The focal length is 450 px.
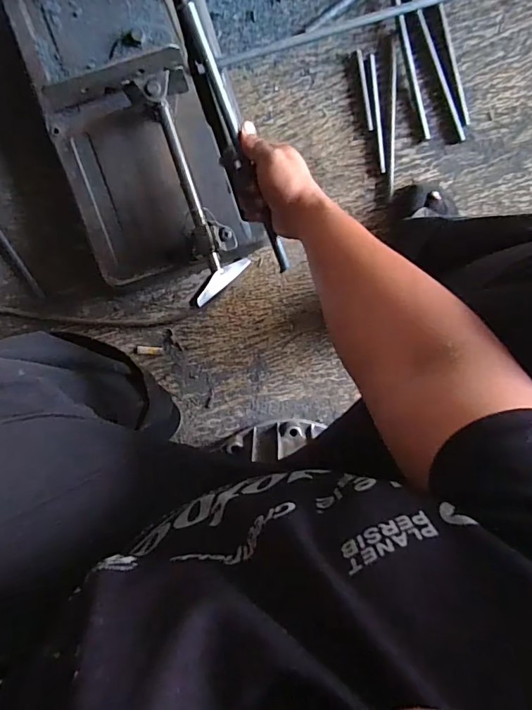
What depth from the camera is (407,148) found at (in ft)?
2.21

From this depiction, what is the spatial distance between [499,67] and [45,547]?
2.712 ft

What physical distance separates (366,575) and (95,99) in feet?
2.10

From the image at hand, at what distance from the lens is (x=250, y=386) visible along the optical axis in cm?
73.0

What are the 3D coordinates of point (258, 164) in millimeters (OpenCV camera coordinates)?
(-8, -197, 463)

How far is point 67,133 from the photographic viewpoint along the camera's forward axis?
60.1 cm

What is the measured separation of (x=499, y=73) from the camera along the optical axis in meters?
0.66

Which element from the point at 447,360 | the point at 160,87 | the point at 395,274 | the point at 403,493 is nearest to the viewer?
the point at 403,493

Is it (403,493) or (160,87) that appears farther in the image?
(160,87)

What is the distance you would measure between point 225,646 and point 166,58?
0.62m

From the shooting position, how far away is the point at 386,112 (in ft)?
2.16

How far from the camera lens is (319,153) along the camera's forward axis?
67.7 cm

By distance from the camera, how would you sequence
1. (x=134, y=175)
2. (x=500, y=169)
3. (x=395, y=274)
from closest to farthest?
(x=395, y=274) → (x=134, y=175) → (x=500, y=169)

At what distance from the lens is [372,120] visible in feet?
2.17

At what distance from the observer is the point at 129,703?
0.16 metres

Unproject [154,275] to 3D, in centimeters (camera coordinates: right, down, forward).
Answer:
(-15.9, -11.4, 63.5)

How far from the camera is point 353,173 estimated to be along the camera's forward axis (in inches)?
26.86

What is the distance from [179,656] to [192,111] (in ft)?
2.02

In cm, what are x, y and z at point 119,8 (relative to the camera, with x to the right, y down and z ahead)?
(-19.0, -44.9, 57.8)

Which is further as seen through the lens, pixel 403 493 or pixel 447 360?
pixel 447 360

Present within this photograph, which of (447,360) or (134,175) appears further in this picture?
(134,175)

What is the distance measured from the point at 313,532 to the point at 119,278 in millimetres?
520

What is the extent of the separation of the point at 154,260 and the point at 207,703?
1.820 feet
